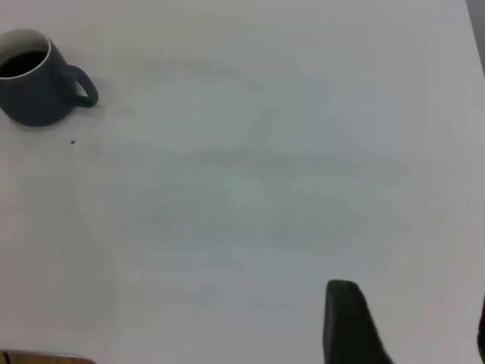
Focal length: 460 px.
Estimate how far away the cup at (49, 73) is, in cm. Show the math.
Real span ~ 10.2 cm
Edges: (49, 38), (49, 124)
Span in pixels = 124 - 38 = 86 px
Distance from the camera = focal length * real span / span in pixels = 460 * 10.2 / 86 = 54.6 cm
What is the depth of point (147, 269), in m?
0.48
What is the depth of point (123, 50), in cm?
62.9
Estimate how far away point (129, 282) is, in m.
0.47
